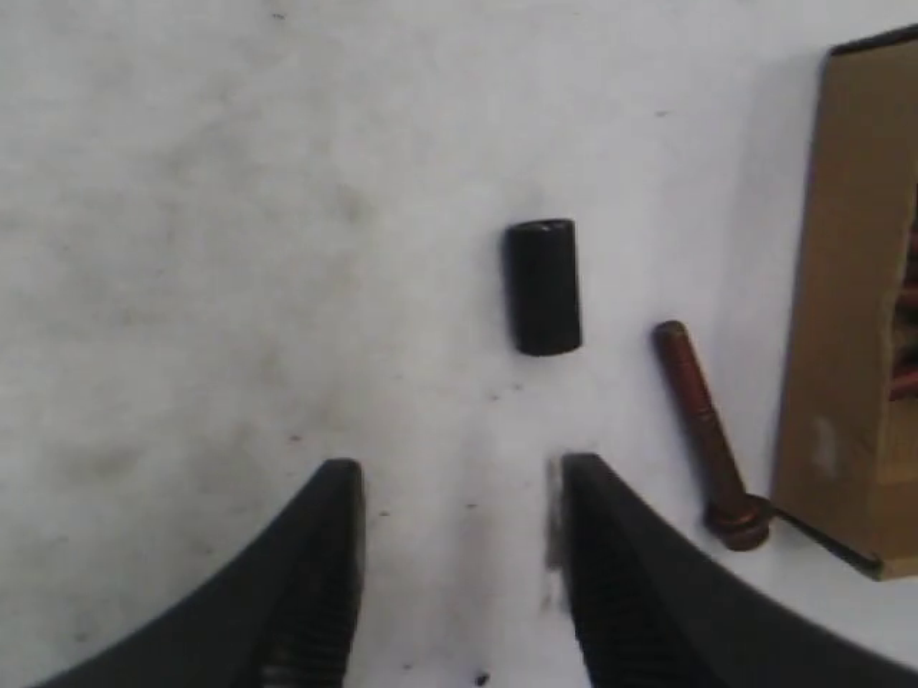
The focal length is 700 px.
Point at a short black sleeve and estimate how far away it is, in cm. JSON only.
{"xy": [544, 284], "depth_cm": 17.5}
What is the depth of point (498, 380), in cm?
18.9
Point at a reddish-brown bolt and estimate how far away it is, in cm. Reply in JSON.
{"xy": [703, 422], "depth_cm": 20.7}
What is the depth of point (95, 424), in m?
0.155
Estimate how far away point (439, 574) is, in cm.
19.1
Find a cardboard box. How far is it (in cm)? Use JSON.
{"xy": [846, 317], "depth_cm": 20.5}
